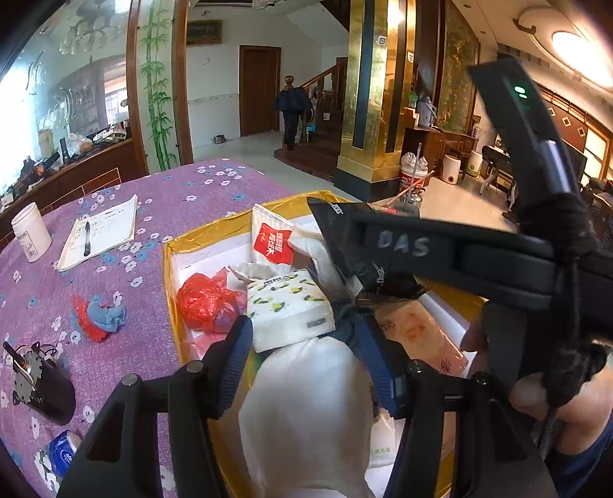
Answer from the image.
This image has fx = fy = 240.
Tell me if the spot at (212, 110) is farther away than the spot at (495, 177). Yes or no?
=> Yes
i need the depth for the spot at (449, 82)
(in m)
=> 2.16
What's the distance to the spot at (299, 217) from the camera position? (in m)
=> 0.32
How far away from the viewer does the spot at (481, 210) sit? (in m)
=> 2.35
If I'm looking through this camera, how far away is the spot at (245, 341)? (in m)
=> 0.10
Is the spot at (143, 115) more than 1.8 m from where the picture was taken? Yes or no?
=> No
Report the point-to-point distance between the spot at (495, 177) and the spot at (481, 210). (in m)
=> 1.20
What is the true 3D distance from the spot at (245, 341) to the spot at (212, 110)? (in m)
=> 4.81
